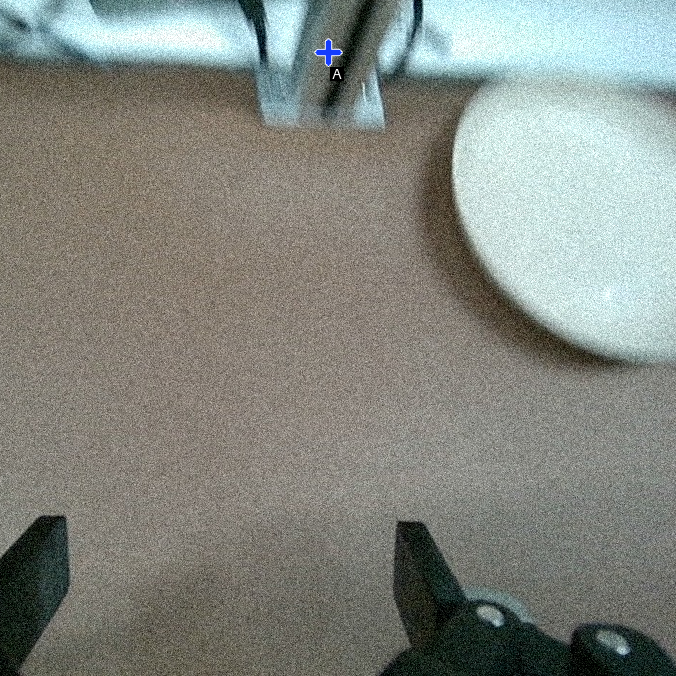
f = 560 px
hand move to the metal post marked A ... right 0.044 m, up 0.207 m, forward 0.162 m
